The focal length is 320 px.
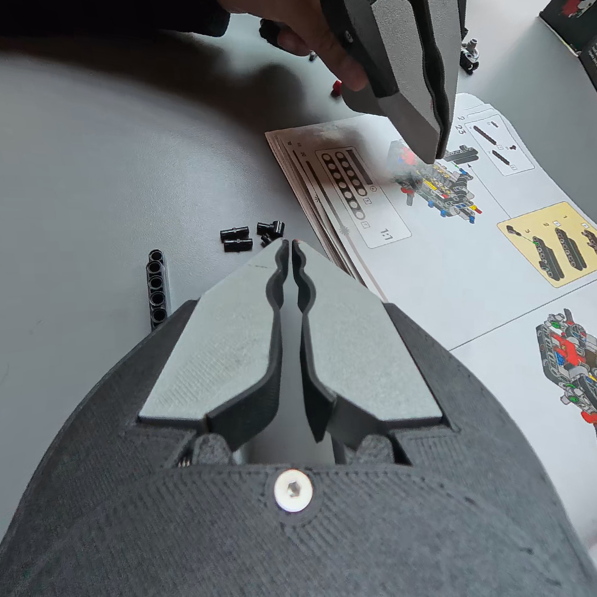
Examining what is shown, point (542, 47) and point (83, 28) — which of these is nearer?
point (83, 28)

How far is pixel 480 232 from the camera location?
0.209 meters

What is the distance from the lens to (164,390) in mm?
71

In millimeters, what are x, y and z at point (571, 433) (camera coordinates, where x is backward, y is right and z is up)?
(-155, 126, -61)

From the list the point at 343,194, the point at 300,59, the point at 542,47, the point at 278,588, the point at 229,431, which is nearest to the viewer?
the point at 278,588

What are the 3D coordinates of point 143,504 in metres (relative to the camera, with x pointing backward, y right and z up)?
(-0.050, -0.023, -0.031)

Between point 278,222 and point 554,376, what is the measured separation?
0.538ft

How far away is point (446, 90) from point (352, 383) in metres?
0.188

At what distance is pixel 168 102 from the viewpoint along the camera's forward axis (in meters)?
0.201

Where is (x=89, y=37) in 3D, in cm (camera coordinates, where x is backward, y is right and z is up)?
(-20.7, -14.9, 18.6)

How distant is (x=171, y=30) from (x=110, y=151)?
0.123 m

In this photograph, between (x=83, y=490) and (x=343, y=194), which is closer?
(x=83, y=490)

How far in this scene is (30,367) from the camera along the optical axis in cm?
14.0

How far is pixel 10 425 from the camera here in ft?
0.435

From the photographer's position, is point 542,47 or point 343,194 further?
point 542,47

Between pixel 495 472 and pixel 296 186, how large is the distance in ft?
0.575

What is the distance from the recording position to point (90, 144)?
18.0 cm

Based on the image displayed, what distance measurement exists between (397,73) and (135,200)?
0.157 meters

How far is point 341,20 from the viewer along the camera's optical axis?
13.6 centimetres

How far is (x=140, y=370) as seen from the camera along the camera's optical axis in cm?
7.5

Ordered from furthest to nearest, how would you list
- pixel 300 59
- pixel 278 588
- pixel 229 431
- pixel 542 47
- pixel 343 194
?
pixel 542 47, pixel 300 59, pixel 343 194, pixel 229 431, pixel 278 588

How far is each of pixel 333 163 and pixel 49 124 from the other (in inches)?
6.94

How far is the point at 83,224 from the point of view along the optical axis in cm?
16.4
